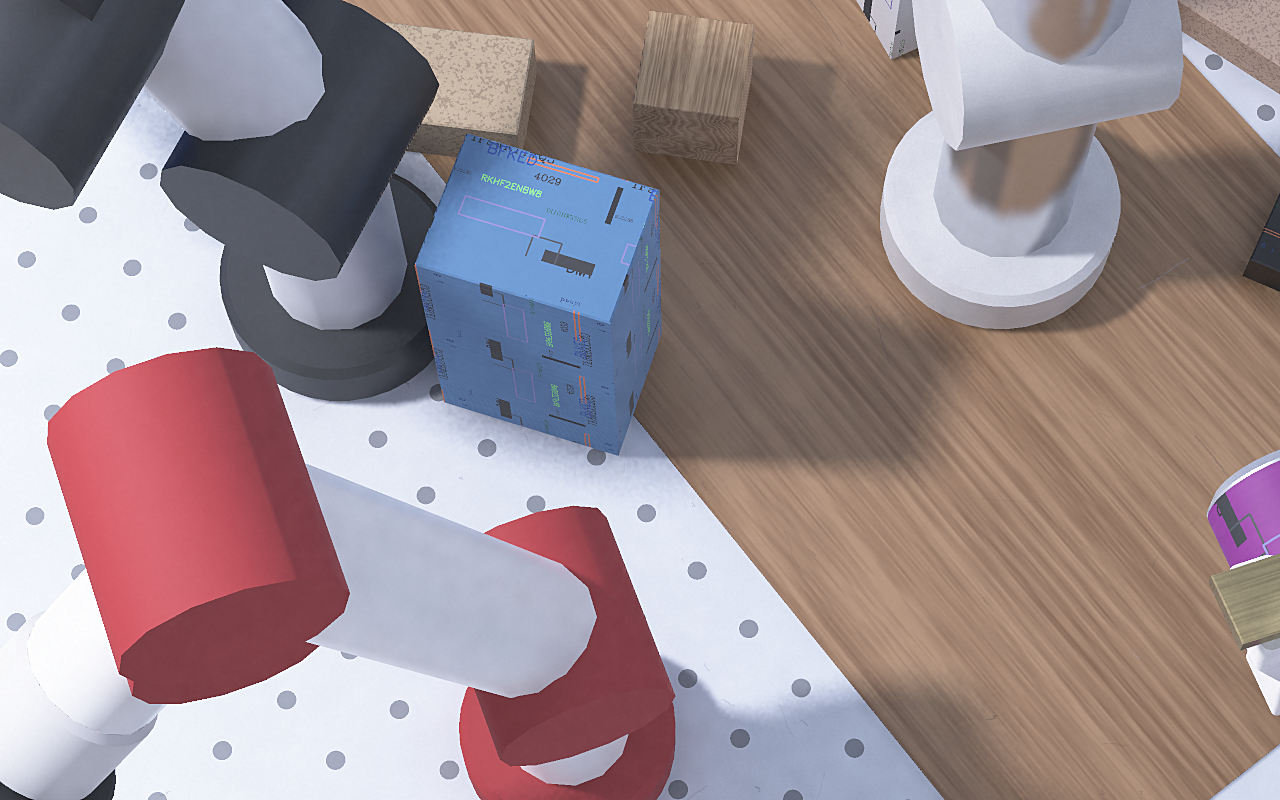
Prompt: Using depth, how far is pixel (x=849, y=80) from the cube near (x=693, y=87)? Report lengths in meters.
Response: 0.10 m

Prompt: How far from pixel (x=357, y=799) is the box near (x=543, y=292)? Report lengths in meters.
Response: 0.26 m

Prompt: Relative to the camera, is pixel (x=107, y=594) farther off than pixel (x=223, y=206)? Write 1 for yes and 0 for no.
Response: 0

